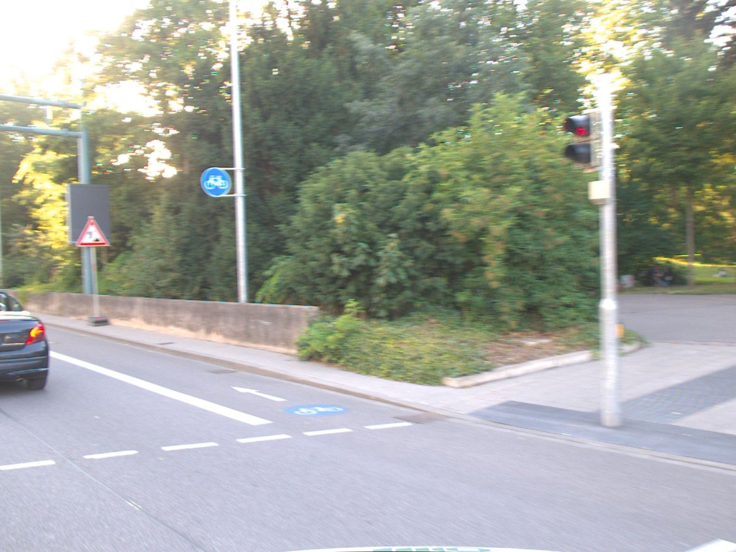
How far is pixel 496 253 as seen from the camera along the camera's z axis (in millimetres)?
12288

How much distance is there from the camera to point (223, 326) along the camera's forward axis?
1562 centimetres

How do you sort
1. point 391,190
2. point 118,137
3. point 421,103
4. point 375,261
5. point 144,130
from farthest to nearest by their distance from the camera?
point 118,137 > point 144,130 > point 421,103 > point 391,190 > point 375,261

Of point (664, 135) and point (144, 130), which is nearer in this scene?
point (144, 130)

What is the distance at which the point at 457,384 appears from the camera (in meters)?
9.92

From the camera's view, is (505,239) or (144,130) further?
(144,130)

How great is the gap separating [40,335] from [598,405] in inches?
284

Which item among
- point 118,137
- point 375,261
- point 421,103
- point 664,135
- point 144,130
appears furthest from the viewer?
point 664,135

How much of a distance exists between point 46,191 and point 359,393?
27032mm

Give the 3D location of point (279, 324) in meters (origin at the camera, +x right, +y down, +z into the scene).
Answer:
(-1.61, 0.85, 13.62)

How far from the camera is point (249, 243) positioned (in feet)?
57.0

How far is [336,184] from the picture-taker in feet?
44.4

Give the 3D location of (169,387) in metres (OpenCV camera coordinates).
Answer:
(-2.95, 1.57, 11.14)

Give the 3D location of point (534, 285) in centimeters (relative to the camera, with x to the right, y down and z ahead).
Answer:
(294, 17, 1303)

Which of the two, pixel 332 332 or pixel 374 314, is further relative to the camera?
pixel 374 314

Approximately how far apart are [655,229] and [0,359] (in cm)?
3718

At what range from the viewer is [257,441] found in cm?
738

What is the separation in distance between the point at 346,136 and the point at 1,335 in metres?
10.7

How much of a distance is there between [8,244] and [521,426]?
128 ft

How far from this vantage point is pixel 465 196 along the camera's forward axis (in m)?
12.0

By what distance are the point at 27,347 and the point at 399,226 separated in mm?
6024

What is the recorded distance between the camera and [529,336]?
12849 millimetres

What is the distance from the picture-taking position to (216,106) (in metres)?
18.5
